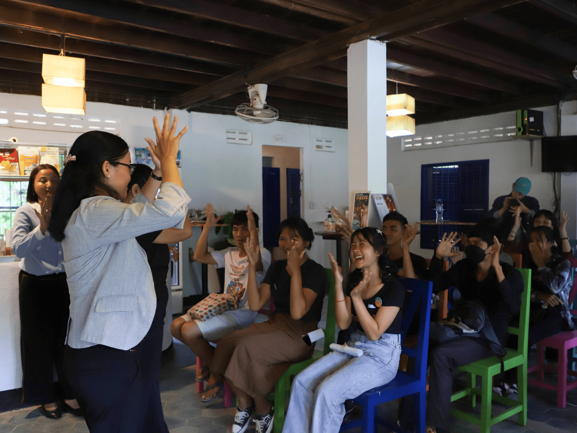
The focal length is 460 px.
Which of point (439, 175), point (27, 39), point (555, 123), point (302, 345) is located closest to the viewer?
point (302, 345)

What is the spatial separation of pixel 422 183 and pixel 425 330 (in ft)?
18.0

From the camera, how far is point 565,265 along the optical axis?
3.07 m

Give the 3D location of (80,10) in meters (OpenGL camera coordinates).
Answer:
(-1.48, 1.47, -3.25)

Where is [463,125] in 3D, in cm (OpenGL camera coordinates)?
(264, 137, -688)

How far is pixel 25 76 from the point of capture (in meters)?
4.98

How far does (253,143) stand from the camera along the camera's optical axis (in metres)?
6.68

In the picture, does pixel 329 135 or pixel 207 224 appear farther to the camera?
pixel 329 135

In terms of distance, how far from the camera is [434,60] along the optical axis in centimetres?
473

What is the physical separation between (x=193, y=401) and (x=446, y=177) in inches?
215

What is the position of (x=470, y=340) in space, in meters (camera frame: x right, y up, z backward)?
(0.99, -0.68, -2.49)

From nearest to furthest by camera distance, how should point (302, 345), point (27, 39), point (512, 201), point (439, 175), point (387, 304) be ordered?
point (387, 304), point (302, 345), point (27, 39), point (512, 201), point (439, 175)

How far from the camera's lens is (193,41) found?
418cm

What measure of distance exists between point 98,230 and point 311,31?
9.83ft

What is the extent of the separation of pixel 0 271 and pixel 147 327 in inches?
83.1

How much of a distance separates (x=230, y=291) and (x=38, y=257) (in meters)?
1.23

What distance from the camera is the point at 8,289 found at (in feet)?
9.66

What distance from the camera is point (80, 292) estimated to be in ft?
4.41

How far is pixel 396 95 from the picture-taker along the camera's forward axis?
4.46 meters

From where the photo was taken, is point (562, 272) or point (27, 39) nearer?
point (562, 272)

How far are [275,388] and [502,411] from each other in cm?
140

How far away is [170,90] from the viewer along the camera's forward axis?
18.3ft

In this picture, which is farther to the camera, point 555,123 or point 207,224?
point 555,123
